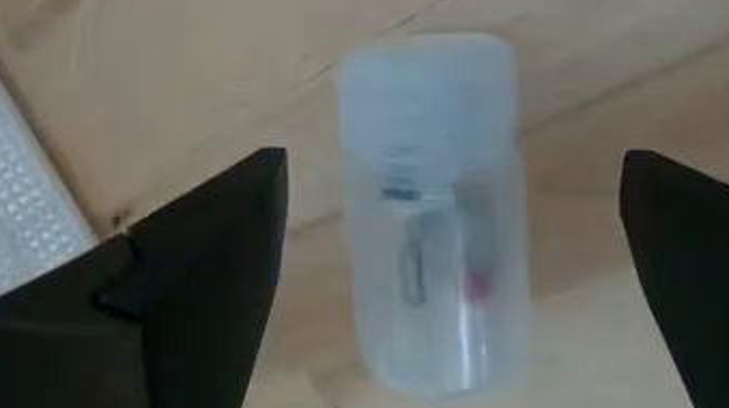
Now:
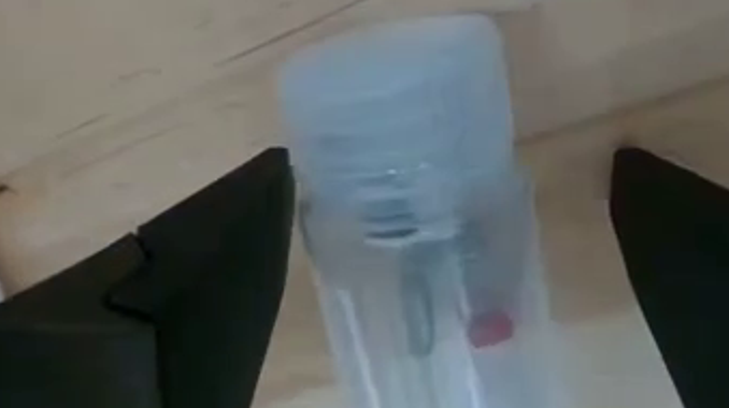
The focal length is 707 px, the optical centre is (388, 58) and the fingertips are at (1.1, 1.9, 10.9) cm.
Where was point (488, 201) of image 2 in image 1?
[483, 179]
